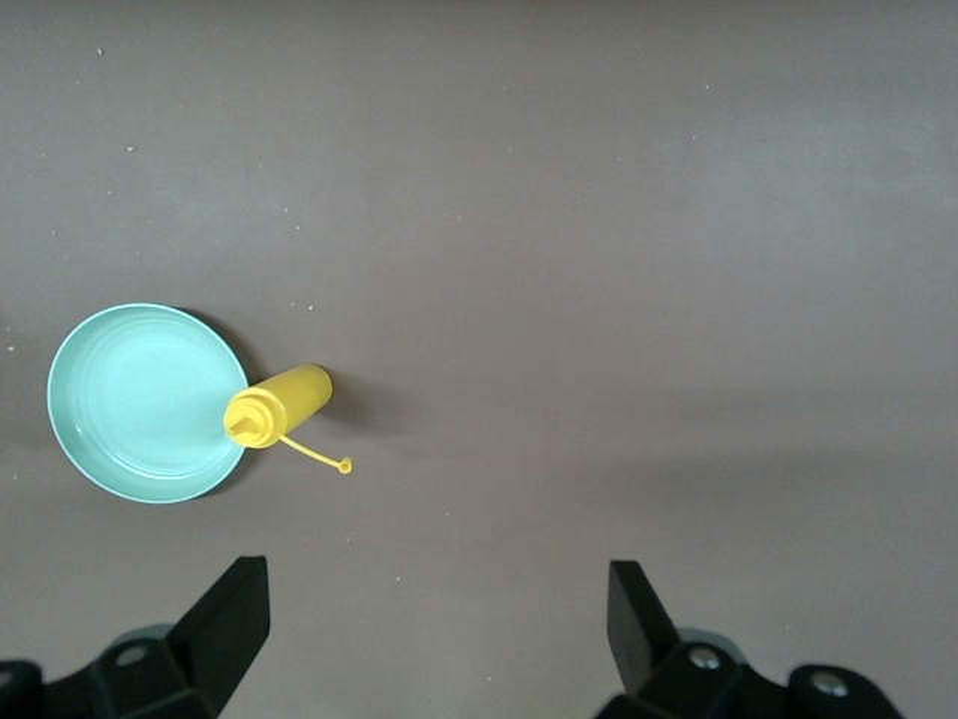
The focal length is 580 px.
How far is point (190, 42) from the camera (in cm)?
53.0
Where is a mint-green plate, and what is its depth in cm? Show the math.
Position in the image: (144, 381)
Edge pixels: (139, 500), (152, 304)
Size in pixels = √((152 − 139)² + (500 − 304)²) = 196 px
Physical size ≈ 19.6 cm
Distance = focal length × physical size ÷ size in pixels = 580 × 19.6 ÷ 196 = 58.0 cm
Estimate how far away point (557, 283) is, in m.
0.559
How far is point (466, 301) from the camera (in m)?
0.562
